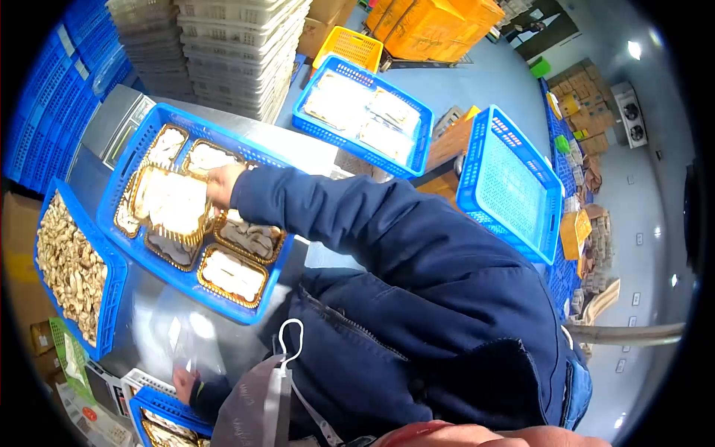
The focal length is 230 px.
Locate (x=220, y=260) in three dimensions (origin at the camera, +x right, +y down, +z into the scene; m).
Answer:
(-0.345, 0.119, 0.526)

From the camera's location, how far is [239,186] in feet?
1.045

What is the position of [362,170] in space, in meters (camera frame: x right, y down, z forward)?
(0.058, -0.221, 1.122)

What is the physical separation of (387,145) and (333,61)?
48.1 centimetres

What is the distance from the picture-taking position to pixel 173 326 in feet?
1.218

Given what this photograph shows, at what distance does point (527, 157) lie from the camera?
752 millimetres

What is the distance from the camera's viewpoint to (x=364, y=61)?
5.395ft

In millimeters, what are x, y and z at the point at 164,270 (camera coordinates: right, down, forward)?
(-500, 147, 448)

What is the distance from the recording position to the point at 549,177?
738 millimetres

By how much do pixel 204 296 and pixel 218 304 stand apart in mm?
43

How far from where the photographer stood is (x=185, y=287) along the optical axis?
456 millimetres

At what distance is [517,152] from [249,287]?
108.7cm

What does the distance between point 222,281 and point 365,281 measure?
46.4cm

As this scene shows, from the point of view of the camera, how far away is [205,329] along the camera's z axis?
0.472 metres

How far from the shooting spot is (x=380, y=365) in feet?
0.492

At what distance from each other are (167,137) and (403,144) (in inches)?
36.37

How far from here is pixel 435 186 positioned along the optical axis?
101.7 centimetres
